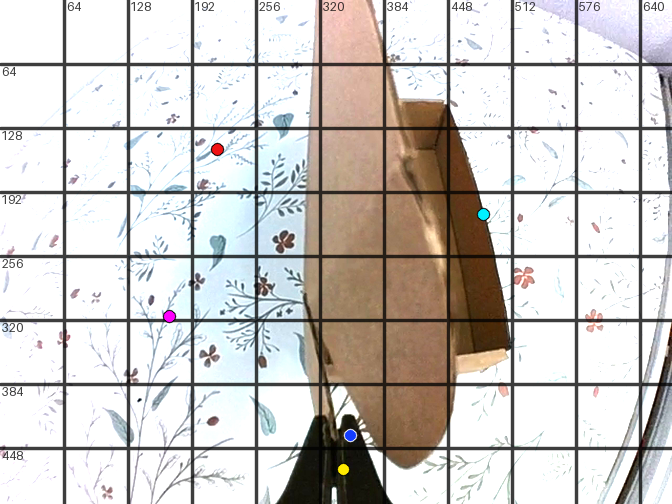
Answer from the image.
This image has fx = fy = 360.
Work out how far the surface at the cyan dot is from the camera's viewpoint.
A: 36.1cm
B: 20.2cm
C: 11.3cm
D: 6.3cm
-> B
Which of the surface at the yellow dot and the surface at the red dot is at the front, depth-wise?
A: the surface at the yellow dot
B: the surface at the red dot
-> A
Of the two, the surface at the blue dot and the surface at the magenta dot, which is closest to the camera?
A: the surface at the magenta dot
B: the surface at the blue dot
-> B
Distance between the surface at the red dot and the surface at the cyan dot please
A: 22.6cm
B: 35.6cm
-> A
